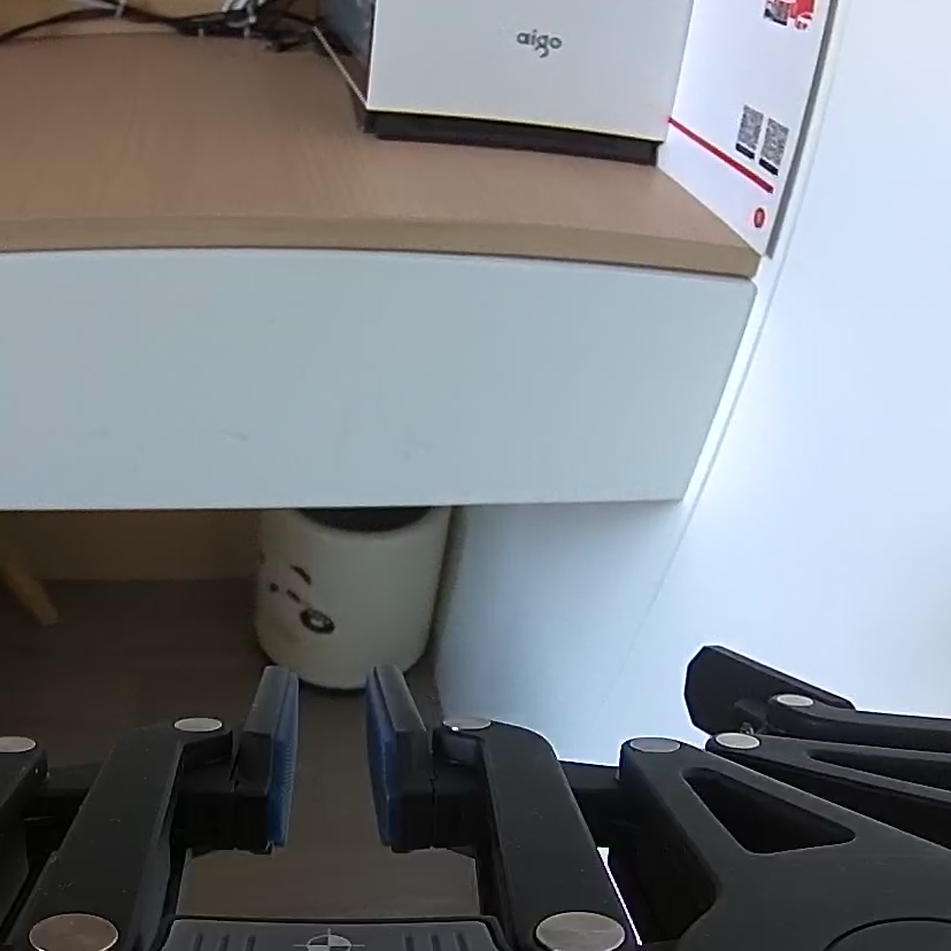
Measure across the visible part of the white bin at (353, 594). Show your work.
True span ≈ 23.6 cm
Edge pixels: (254, 592), (438, 602)
Span in pixels = sqrt((438 - 254)^2 + (602 - 592)^2) = 184 px
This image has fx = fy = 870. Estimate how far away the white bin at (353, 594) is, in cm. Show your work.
Depth = focal length * true span / span in pixels = 870 * 23.6 / 184 = 111.6 cm
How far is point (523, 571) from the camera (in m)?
0.858
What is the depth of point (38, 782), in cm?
8.8
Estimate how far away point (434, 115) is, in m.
0.507
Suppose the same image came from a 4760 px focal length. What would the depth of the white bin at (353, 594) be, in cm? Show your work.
Depth = focal length * true span / span in pixels = 4760 * 23.6 / 184 = 610.5 cm
